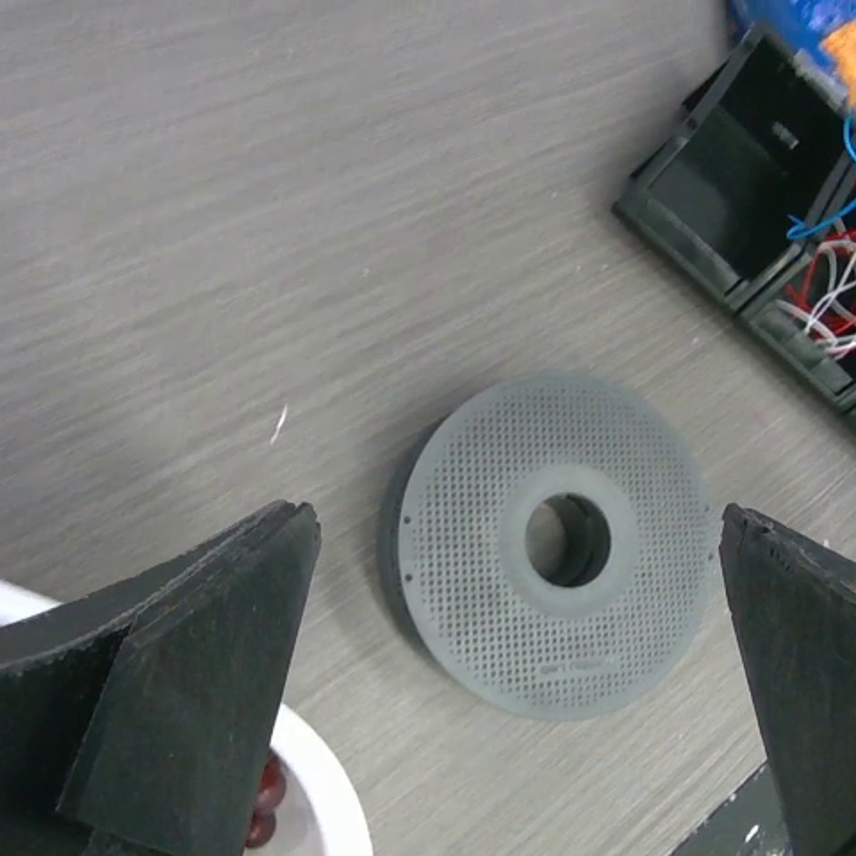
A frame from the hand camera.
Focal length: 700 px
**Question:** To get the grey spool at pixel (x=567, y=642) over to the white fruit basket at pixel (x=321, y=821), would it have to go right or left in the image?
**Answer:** Left

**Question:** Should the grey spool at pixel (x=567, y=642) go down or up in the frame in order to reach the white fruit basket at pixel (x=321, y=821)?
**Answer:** Down

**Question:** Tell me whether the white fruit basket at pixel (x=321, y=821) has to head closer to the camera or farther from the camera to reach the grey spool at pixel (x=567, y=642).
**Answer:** Farther

